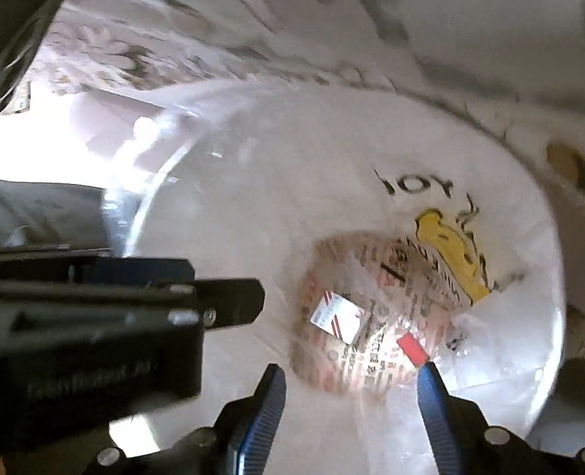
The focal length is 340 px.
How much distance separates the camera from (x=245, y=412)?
0.277 feet

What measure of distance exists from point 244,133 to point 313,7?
0.424ft

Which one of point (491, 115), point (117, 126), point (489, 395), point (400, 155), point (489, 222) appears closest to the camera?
point (491, 115)

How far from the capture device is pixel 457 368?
0.732 feet

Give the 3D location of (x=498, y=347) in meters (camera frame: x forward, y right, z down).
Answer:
(0.155, 0.114, 0.060)

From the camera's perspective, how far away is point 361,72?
0.152 m

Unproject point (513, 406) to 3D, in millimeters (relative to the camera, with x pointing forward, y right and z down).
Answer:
(116, 101, 77)

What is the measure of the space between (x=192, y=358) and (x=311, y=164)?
0.190m

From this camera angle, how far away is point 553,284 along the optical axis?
0.115 metres

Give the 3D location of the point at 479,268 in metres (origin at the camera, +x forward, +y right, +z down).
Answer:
(0.193, 0.120, 0.017)

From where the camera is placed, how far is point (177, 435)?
6.66 inches

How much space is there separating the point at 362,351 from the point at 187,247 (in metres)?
0.263

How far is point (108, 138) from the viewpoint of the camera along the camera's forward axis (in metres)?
0.787

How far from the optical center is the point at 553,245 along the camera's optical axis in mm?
117

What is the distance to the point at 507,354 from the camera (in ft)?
0.467

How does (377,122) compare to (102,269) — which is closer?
(102,269)

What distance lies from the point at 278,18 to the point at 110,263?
0.370 ft

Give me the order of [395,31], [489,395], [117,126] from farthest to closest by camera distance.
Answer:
[117,126] > [489,395] > [395,31]

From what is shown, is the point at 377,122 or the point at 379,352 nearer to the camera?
the point at 377,122

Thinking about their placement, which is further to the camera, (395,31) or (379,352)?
(379,352)

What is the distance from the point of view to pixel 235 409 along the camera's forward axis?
8.6cm

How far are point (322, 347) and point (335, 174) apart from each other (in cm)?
24.4

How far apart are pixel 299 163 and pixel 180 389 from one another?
19.3 centimetres
